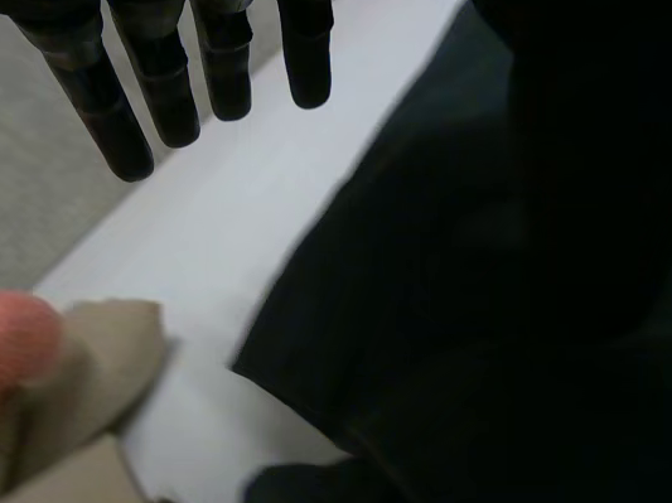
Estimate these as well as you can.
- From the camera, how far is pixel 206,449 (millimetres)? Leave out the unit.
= 208
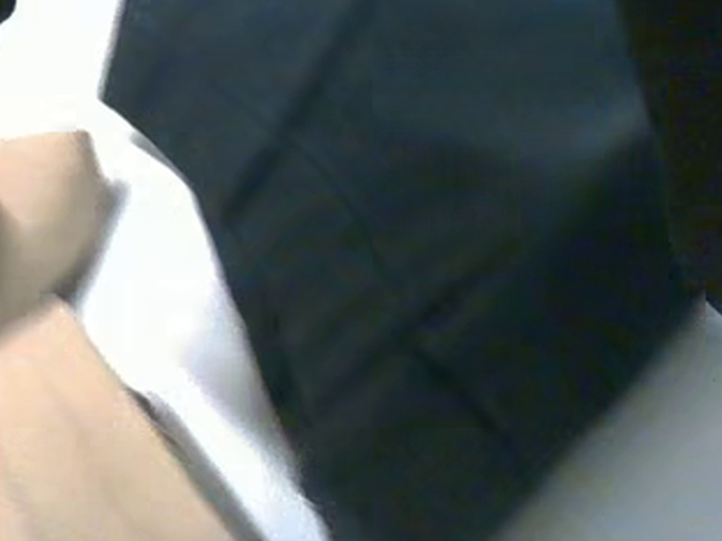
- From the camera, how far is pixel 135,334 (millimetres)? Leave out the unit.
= 281
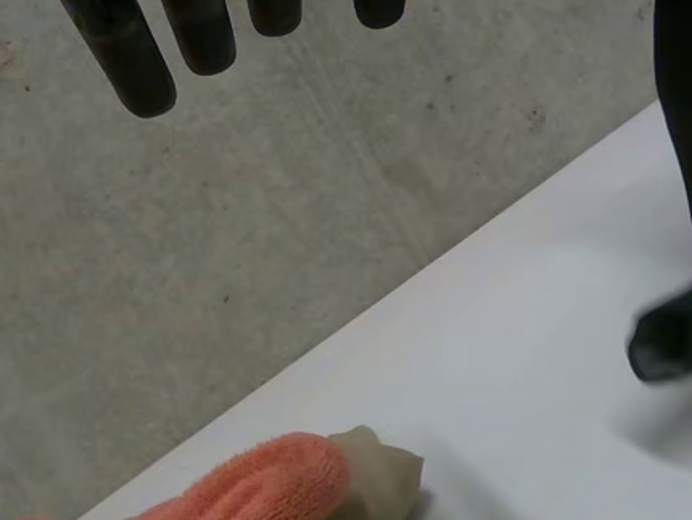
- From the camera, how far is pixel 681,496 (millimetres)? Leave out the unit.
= 264
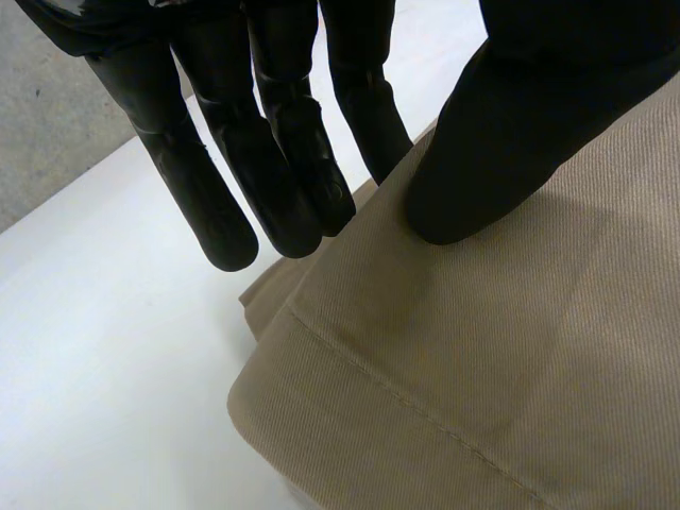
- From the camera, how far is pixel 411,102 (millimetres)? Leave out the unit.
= 294
